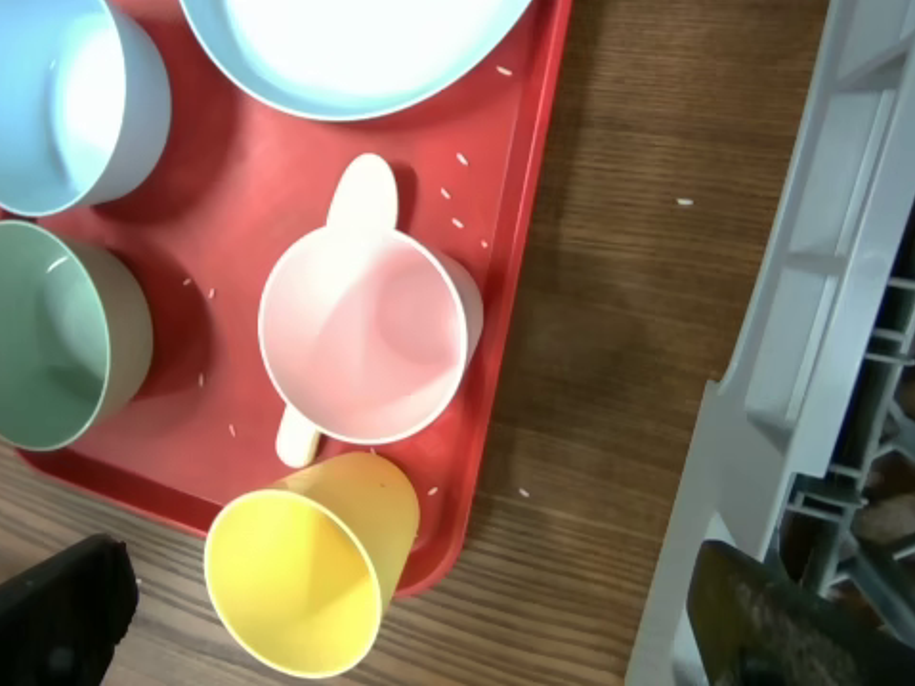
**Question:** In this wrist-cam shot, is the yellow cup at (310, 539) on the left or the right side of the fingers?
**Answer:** left

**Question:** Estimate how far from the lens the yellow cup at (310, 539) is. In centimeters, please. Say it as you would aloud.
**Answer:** thirty centimetres

